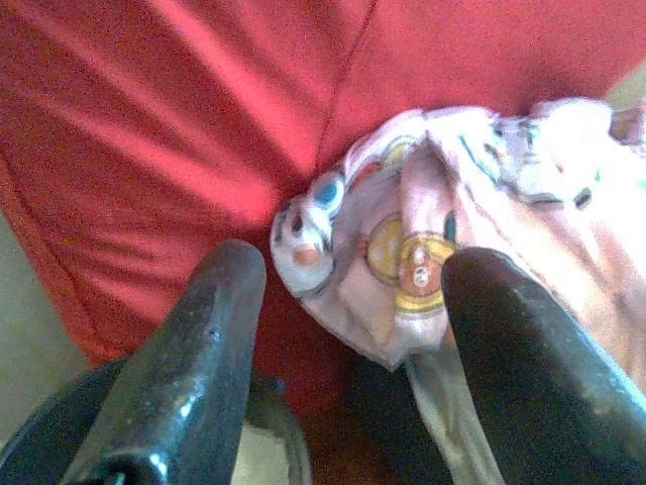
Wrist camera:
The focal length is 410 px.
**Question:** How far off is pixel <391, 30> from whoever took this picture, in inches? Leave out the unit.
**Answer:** 12.9

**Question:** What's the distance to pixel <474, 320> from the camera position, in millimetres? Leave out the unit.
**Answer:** 84

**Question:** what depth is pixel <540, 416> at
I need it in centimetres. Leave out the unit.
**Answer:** 6.2

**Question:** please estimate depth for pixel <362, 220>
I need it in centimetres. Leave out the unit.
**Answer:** 42.6

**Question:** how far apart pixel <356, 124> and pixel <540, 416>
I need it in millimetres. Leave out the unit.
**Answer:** 389

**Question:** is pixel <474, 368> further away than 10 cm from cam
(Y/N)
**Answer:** N

